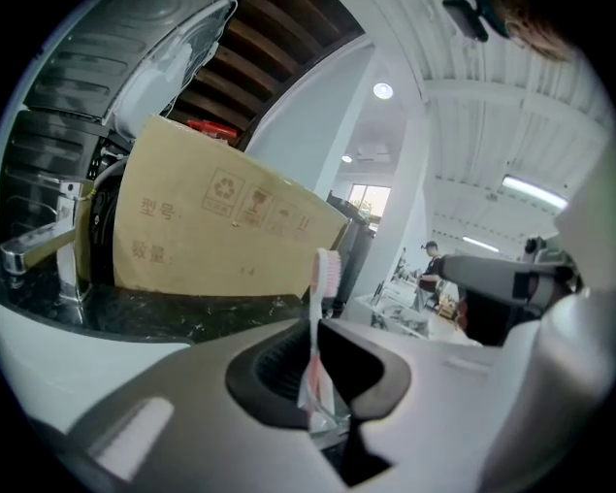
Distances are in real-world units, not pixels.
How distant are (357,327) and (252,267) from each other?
10.73 inches

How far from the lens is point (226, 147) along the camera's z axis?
18.7 cm

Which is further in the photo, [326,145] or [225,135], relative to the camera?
[326,145]

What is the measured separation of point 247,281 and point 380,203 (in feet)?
12.618

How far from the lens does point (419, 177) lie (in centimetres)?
104.8

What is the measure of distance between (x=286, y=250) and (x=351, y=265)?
119.9 centimetres

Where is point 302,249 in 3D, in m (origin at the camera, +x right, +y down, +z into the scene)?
(-0.015, 0.009, 0.384)

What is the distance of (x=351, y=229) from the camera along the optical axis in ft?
3.784

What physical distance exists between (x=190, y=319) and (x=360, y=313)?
0.760m

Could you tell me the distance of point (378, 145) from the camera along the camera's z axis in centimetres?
254.9

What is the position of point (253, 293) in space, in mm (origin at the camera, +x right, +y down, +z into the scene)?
(-137, 119, 348)

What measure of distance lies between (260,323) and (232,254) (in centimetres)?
15.6

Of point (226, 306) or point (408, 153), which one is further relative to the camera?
point (408, 153)

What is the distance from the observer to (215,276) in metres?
0.267

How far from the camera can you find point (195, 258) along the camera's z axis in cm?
23.0

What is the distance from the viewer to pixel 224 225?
0.784ft

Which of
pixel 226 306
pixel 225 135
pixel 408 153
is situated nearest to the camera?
pixel 226 306

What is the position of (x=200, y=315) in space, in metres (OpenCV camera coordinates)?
(-0.199, 0.128, 0.220)

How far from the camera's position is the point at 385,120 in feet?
6.096

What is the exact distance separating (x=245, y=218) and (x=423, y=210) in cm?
409.1

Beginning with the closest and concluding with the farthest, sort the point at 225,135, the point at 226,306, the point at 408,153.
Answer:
the point at 226,306
the point at 225,135
the point at 408,153

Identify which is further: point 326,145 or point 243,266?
point 326,145

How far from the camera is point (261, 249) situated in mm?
306
